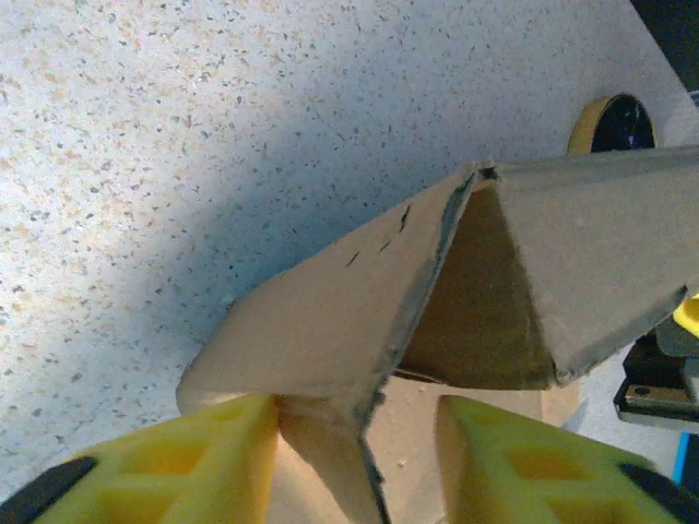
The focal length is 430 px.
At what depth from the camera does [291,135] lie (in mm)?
233

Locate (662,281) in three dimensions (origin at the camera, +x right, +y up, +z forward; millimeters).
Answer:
(82, -5, 110)

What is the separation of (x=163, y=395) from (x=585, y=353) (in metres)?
0.187

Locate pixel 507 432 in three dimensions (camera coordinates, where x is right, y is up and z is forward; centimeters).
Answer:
(2.6, -2.9, 7.1)

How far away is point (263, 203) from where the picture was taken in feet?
0.744

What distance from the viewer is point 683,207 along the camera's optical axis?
0.125 metres

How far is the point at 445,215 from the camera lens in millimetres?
82

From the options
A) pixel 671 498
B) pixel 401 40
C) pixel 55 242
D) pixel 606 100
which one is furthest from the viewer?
pixel 606 100

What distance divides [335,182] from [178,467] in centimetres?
20.1

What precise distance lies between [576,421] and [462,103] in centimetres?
34.9

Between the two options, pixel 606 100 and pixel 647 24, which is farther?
pixel 647 24

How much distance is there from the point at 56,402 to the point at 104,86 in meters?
0.137

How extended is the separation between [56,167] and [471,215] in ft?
0.559

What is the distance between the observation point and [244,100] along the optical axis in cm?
21.6

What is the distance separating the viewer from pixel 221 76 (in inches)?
8.21

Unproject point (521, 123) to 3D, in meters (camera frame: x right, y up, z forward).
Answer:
(0.142, 0.114, 0.349)

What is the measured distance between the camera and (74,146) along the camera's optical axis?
0.579 ft

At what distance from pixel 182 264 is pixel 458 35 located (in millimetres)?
245

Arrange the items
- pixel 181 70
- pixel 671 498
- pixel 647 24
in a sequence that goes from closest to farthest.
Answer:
pixel 671 498, pixel 181 70, pixel 647 24

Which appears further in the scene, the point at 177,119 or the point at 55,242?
the point at 177,119

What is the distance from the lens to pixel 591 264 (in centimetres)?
9.6

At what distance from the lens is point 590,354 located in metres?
0.090

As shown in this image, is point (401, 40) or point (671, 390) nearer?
point (671, 390)
